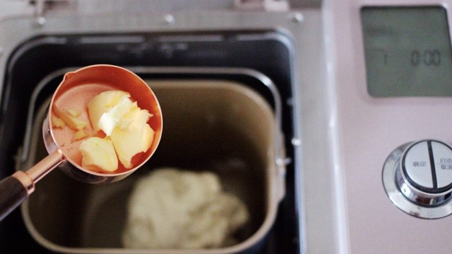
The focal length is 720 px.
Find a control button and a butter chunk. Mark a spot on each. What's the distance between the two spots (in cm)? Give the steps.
Control button: pixel (418, 165), depth ~ 37.0 cm
Butter chunk: pixel (132, 136), depth ~ 37.2 cm
Difference across the image ~ 14.8 cm
Depth difference = 37.2 - 37.0 = 0.2 cm
Distance = sqrt(difference across the image**2 + depth difference**2) = sqrt(14.8**2 + 0.2**2) = 14.8 cm
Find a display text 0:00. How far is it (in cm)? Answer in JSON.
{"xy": [426, 57], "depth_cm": 42.2}
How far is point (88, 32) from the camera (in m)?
0.468
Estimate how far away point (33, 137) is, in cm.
46.9
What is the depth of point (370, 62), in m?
0.421
